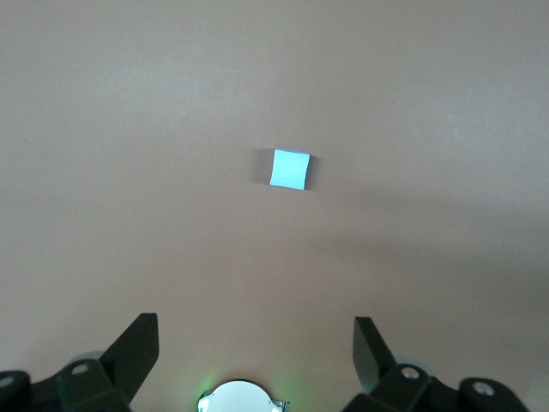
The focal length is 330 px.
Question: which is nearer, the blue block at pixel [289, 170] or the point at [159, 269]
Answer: The blue block at pixel [289, 170]

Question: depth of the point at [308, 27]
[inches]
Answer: About 22.6 in

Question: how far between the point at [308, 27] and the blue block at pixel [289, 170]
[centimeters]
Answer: About 25.2 cm

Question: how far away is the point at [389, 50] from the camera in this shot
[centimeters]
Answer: About 57.9 cm

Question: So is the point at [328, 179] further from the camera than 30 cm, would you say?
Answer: Yep

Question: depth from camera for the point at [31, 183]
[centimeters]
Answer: About 65.4 cm

